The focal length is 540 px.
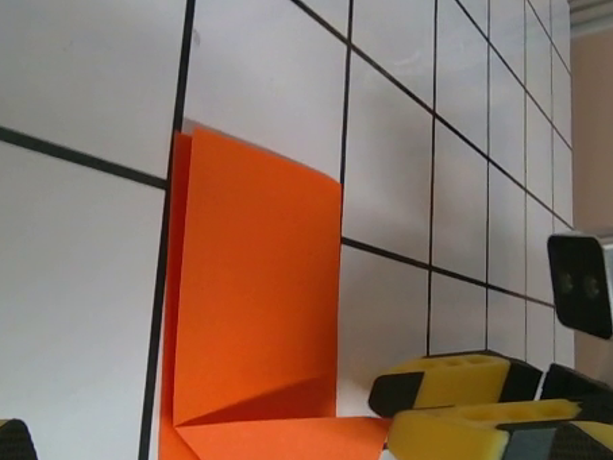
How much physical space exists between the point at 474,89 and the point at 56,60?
336 millimetres

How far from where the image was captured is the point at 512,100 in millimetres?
489

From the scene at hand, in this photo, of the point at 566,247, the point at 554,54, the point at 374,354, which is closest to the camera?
the point at 566,247

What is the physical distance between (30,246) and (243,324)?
8.4 centimetres

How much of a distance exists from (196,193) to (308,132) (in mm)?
74

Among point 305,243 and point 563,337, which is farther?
point 563,337

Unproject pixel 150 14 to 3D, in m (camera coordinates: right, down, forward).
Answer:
(-0.051, -0.071, 0.175)

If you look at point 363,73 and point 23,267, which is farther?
point 363,73

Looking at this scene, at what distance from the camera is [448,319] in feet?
1.142

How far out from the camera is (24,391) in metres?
0.133

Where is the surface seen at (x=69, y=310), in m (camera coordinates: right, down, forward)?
(-0.066, 0.023, 0.145)

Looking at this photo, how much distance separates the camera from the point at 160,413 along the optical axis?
0.166 m

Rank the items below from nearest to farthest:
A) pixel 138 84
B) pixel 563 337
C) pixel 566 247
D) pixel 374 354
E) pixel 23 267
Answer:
pixel 23 267, pixel 138 84, pixel 566 247, pixel 374 354, pixel 563 337

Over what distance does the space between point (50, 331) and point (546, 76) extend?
0.592 meters

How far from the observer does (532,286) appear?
0.505m

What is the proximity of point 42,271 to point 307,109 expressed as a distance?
139 mm

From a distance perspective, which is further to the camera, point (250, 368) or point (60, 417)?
point (250, 368)

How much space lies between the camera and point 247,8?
8.41 inches

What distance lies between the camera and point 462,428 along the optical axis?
173 mm

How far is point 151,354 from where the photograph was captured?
0.543 ft

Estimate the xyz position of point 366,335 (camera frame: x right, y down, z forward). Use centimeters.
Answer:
(3.0, 5.3, 26.7)

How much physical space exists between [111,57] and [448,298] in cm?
26.1

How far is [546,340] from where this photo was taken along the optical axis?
531 mm
